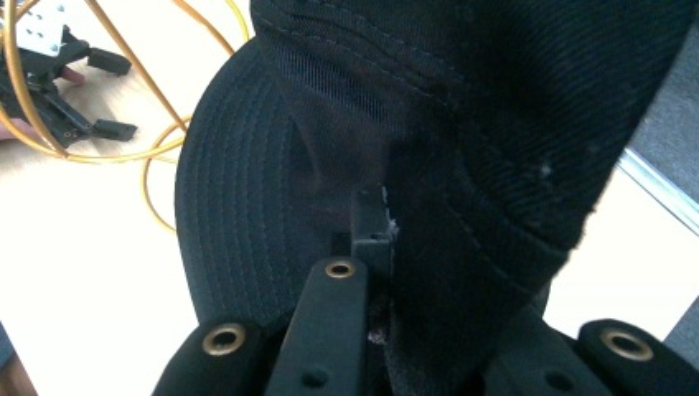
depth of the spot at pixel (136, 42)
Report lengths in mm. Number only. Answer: 460
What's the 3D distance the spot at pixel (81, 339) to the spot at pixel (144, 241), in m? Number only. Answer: 0.104
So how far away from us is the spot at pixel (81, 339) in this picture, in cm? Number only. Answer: 34.1
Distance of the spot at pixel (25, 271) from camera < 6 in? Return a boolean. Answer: False
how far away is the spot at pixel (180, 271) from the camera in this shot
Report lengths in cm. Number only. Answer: 36.7
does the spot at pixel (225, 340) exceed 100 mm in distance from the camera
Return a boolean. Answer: False
